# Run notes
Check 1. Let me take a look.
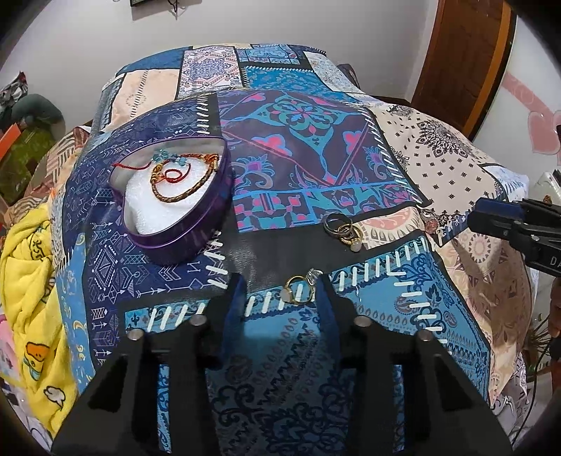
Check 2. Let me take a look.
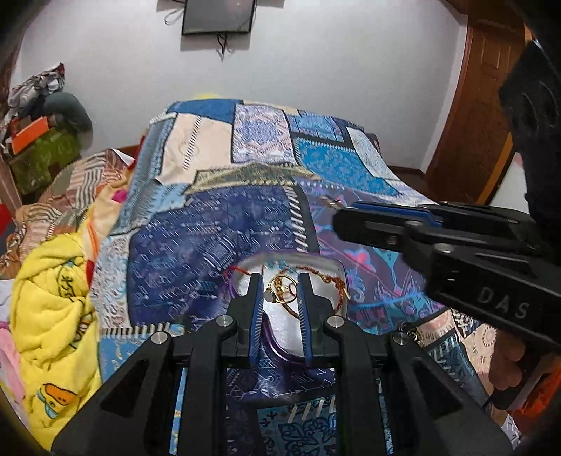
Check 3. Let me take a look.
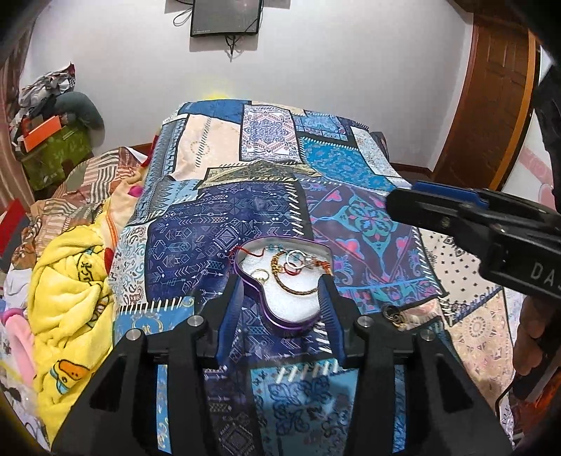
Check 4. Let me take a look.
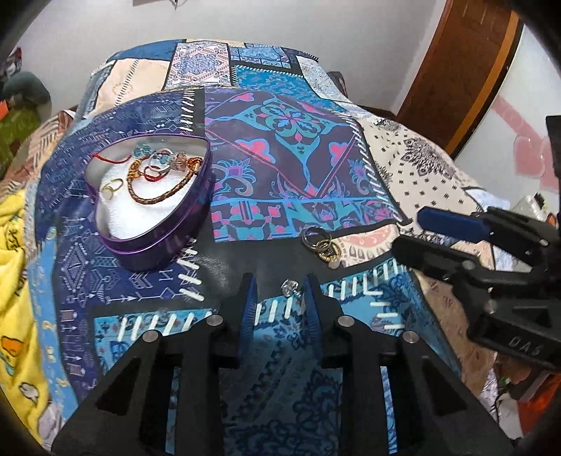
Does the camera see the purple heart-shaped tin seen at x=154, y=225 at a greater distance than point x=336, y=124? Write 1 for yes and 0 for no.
0
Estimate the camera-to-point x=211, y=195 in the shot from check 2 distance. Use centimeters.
25.6cm
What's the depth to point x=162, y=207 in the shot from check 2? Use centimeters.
24.6cm
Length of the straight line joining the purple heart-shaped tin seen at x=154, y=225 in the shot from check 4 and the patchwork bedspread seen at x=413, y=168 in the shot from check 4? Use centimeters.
29.2cm
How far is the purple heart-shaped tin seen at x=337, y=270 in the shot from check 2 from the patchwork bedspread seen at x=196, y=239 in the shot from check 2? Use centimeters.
14.0cm
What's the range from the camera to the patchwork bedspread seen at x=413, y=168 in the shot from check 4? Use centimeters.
24.1cm
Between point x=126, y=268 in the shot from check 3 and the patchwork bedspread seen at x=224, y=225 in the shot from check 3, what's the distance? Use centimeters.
15.4cm
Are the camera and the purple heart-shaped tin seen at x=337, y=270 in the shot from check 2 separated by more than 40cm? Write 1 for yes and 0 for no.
0
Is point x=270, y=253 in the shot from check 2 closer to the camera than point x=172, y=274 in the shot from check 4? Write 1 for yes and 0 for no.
0
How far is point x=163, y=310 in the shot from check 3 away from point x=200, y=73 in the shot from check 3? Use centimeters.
137.7cm
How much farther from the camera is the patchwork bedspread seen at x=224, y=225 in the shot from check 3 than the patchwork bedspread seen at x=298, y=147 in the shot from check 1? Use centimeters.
5.3cm
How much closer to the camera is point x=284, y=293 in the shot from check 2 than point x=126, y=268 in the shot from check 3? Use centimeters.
6.0cm
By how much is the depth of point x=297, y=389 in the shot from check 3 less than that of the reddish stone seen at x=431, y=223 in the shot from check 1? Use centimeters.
3.6cm
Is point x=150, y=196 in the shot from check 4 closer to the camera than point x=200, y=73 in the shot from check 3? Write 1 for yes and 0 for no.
1
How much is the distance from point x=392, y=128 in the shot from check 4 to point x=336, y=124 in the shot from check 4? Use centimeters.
14.5cm
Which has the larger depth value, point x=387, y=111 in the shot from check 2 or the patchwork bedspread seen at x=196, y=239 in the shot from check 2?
Point x=387, y=111 in the shot from check 2
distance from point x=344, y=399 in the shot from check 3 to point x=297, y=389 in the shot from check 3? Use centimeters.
4.2cm
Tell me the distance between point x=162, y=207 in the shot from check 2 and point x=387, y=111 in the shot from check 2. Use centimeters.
180.1cm
